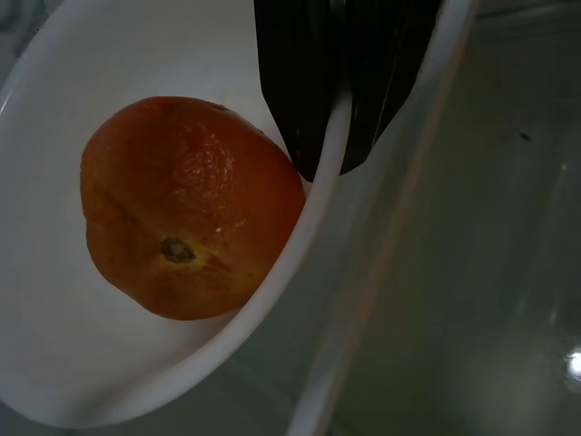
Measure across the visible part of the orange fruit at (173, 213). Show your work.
Real size ~ 5.8 cm
Opposite edges: (119, 289), (242, 119)
Size in the image = sqrt((242 - 119)**2 + (289 - 119)**2) = 210 px
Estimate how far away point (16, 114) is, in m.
0.153
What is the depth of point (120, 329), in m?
0.124
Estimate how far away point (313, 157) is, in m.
0.083
